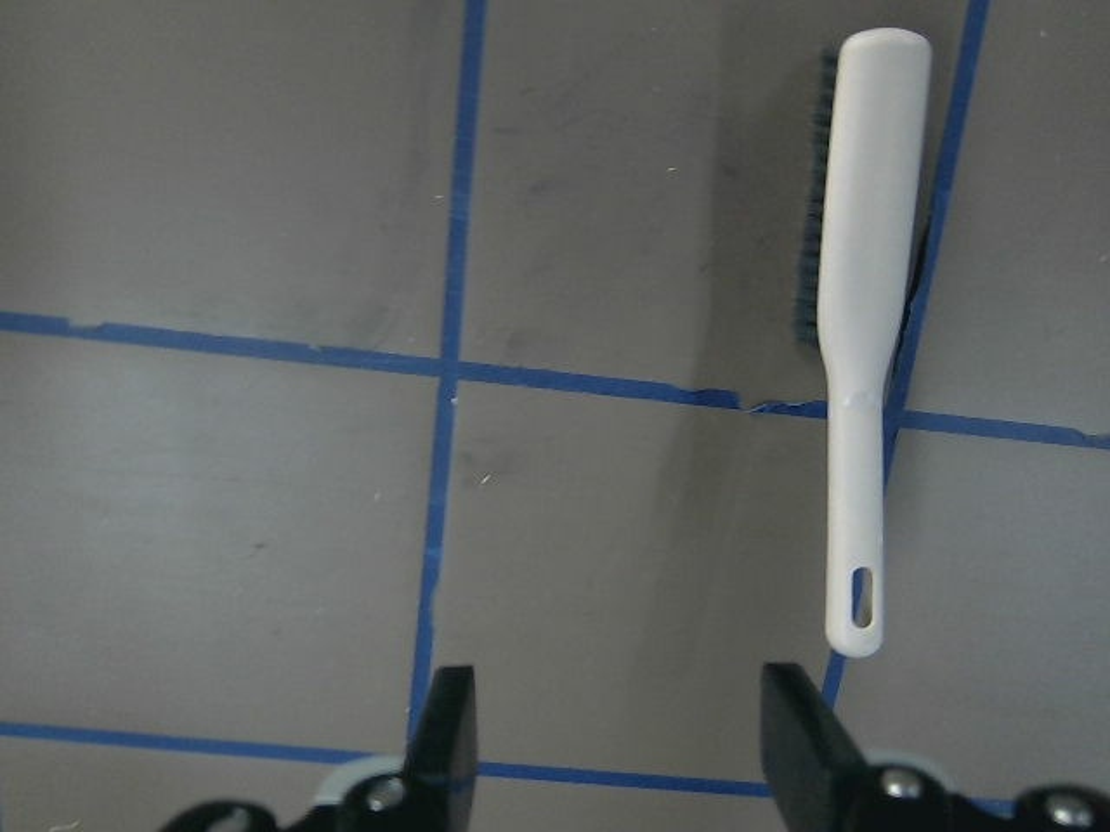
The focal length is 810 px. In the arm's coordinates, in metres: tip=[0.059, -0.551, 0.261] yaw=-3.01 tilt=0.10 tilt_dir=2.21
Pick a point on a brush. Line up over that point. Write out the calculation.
Brush: pixel (854, 267)
Spot straight below the gripper: (560, 434)
Gap right in the picture ≈ 0.130 m
Gap up in the picture ≈ 0.084 m
Picture right, in the arm's axes = (cos(yaw), sin(yaw)) = (cos(-3.01), sin(-3.01)) = (-0.991, -0.131)
Picture up, in the arm's axes = (-sin(yaw), cos(yaw)) = (0.131, -0.991)
Move = gap right · picture right + gap up · picture up = 0.130 · (-0.991, -0.131) + 0.084 · (0.131, -0.991) = (-0.118, -0.100) m
Goal = tip + move = (0.059, -0.551) + (-0.118, -0.100) = (-0.059, -0.651) m
Length of the move = √((-0.118)² + (-0.100)²) = 0.155 m
Lined up to begin with (within 0.02 m)? 0.155 ≥ 0.02, so no
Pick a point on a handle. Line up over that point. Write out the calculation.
Handle: pixel (854, 624)
Spot straight below the gripper: (560, 434)
Gap right in the picture ≈ 0.131 m
Gap up in the picture ≈ -0.079 m
Picture right, in the arm's axes = (cos(yaw), sin(yaw)) = (cos(-3.01), sin(-3.01)) = (-0.991, -0.131)
Picture up, in the arm's axes = (-sin(yaw), cos(yaw)) = (0.131, -0.991)
Move = gap right · picture right + gap up · picture up = 0.131 · (-0.991, -0.131) + (-0.079) · (0.131, -0.991) = (-0.140, 0.061) m
Goal = tip + move = (0.059, -0.551) + (-0.140, 0.061) = (-0.081, -0.490) m
Length of the move = √((-0.140)² + 0.061²) = 0.153 m
Lined up to begin with (within 0.02 m)? 0.153 ≥ 0.02, so no
